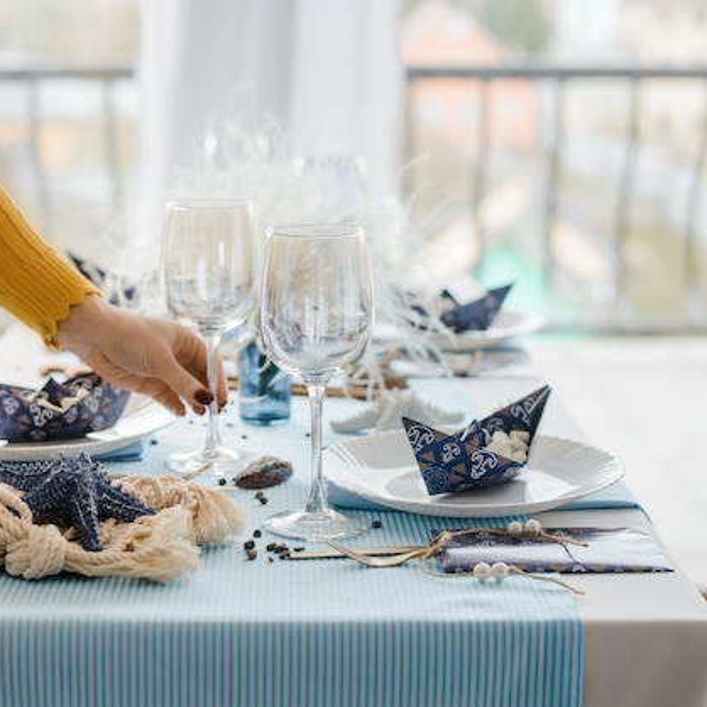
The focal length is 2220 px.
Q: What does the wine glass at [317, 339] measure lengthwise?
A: About 0.7 ft
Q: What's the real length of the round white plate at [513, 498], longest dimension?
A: About 0.7 ft
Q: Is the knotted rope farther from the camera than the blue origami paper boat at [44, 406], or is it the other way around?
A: The blue origami paper boat
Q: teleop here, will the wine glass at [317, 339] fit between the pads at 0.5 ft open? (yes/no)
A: Yes
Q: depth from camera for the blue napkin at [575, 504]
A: About 5.2 ft
